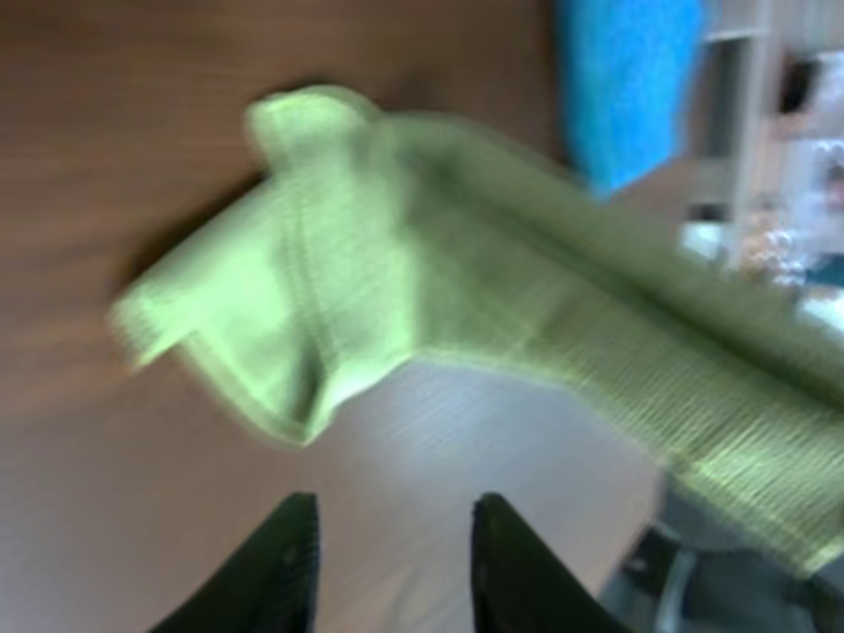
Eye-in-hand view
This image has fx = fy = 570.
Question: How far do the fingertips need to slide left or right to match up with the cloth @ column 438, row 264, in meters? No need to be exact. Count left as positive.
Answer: -0.02

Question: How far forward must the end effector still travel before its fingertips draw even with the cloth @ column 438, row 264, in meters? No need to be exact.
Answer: 0.17

